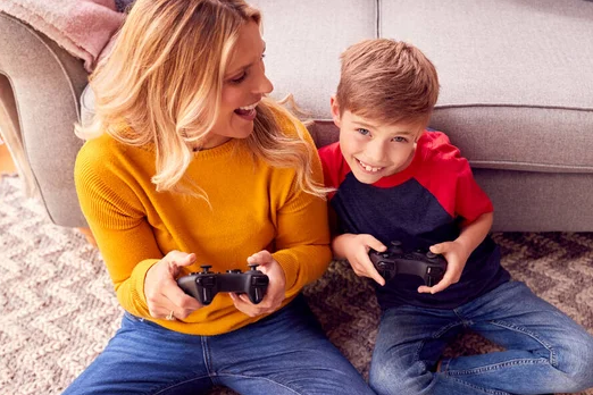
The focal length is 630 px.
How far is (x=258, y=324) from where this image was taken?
3.59 feet

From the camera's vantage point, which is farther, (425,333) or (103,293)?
(103,293)

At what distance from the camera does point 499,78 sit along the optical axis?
114 centimetres

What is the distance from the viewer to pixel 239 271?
0.90m

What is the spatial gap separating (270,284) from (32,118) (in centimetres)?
59

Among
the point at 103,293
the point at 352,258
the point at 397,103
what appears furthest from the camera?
the point at 103,293

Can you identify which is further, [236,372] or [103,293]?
[103,293]

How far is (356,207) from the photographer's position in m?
1.10

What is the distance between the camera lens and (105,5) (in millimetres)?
1283

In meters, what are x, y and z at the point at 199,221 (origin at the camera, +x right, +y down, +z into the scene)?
(-0.15, 0.04, 0.99)

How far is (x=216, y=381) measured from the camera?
1080 millimetres

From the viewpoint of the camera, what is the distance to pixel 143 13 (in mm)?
819

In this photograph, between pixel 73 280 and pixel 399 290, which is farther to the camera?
pixel 73 280

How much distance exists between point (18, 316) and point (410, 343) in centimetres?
80

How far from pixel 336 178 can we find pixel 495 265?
340 mm

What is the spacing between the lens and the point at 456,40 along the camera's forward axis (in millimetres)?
1233

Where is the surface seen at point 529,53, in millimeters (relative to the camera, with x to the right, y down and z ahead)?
(444, -274, 1198)

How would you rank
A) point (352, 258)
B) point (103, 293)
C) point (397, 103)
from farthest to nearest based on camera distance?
point (103, 293), point (352, 258), point (397, 103)

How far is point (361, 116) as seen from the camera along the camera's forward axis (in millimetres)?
937

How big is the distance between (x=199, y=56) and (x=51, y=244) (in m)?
0.84

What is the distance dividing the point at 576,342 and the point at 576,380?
0.06 m

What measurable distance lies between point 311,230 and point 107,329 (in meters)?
0.50

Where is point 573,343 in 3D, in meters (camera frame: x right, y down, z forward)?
(0.46, 0.24, 1.04)
